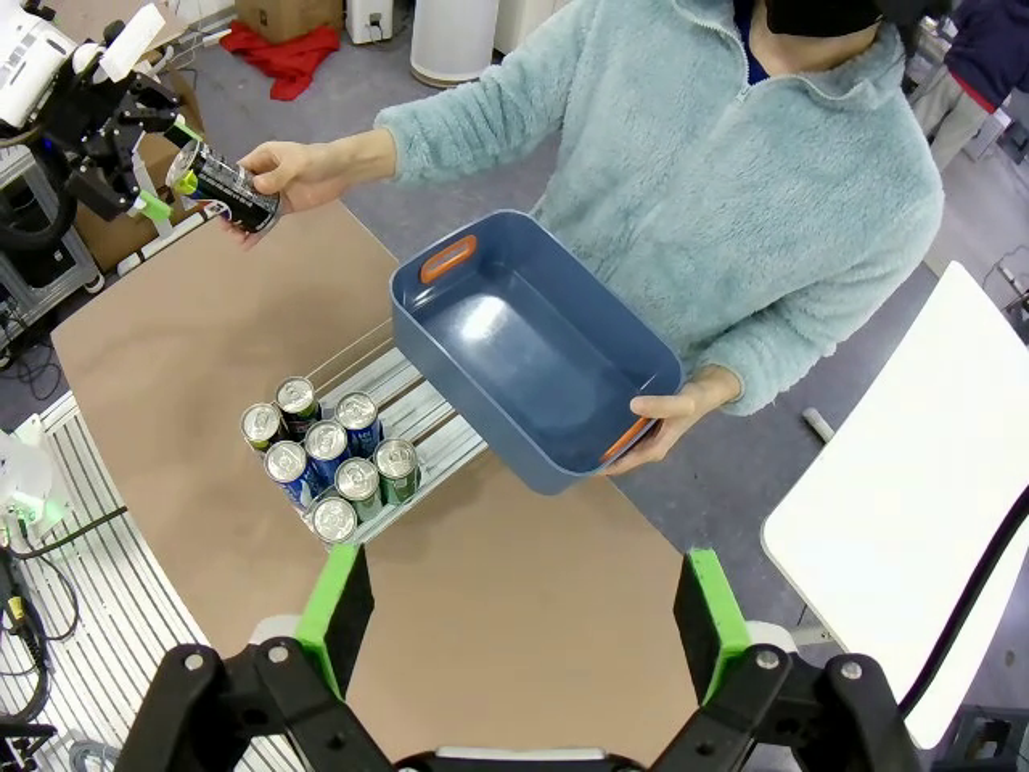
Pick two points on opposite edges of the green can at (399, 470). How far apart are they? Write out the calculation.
Actual size ≈ 4.8 cm
Opposite edges: (379, 476), (418, 466)
Size in the image = √((418 - 379)² + (476 - 466)²) = 40 px
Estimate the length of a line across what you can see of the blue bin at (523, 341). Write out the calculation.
Actual size ≈ 20.7 cm
Opposite edges: (460, 412), (594, 278)
Size in the image = √((594 - 460)² + (412 - 278)²) = 190 px
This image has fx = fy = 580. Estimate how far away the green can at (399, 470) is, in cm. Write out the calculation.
Distance = focal length · actual size / size in the image = 580 · 4.8 / 40 = 69.6 cm
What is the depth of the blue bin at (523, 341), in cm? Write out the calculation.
Distance = focal length · actual size / size in the image = 580 · 20.7 / 190 = 63.2 cm
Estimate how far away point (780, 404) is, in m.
2.04
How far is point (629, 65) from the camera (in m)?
0.57
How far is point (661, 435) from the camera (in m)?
0.58
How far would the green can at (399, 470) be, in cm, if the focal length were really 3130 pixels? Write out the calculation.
Distance = focal length · actual size / size in the image = 3130 · 4.8 / 40 = 375.6 cm
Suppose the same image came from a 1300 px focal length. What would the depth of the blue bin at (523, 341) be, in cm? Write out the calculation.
Distance = focal length · actual size / size in the image = 1300 · 20.7 / 190 = 141.6 cm
